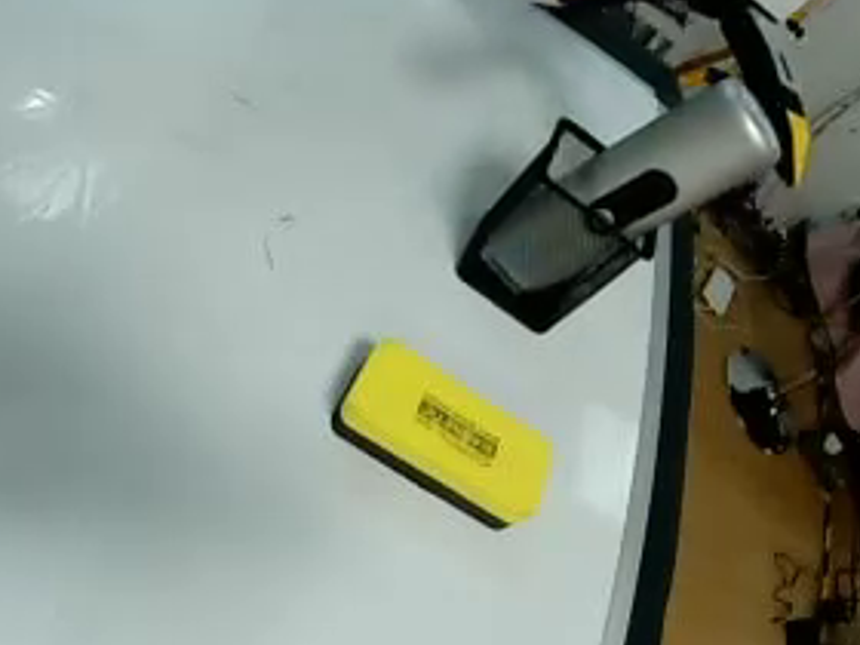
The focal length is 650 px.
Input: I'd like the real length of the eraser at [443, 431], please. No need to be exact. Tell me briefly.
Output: Lengthwise, the eraser at [443, 431] comes in at around 114 mm.
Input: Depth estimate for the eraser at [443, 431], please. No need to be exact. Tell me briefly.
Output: Looking through the camera, the eraser at [443, 431] is about 312 mm away.
